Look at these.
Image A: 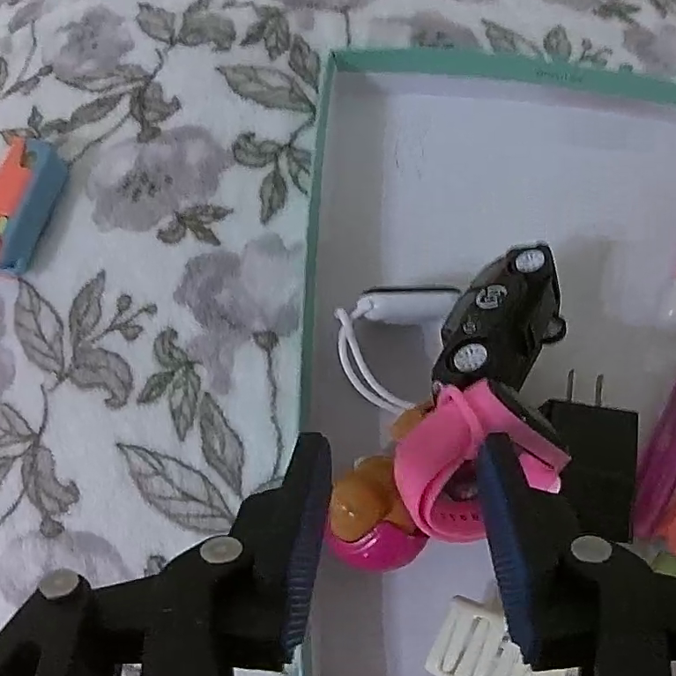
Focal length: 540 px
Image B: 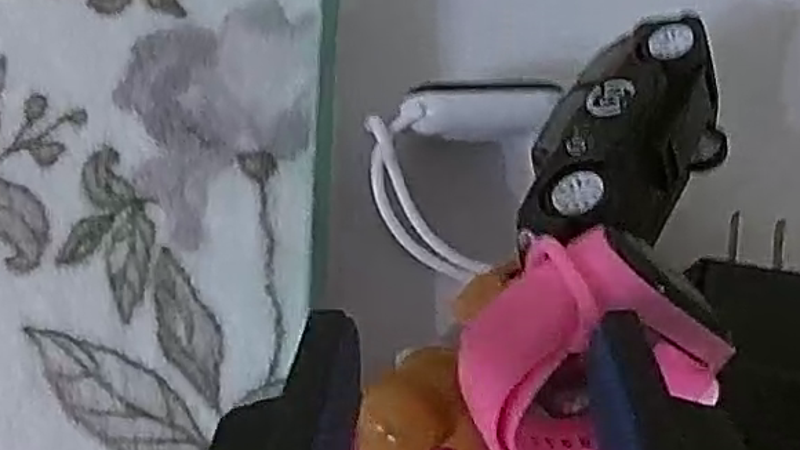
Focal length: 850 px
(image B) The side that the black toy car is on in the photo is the right.
